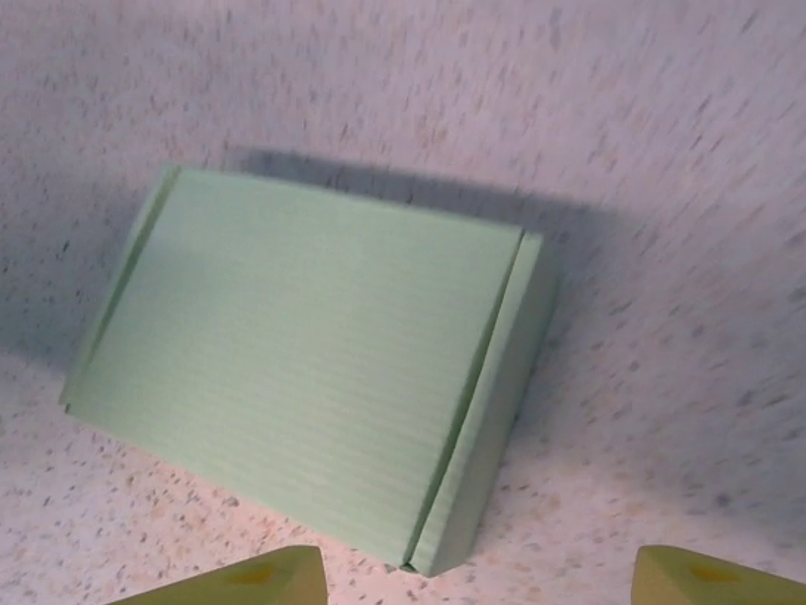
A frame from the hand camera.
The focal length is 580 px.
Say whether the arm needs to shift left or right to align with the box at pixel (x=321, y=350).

Left

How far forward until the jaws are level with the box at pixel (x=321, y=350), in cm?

Roughly 9.0 cm

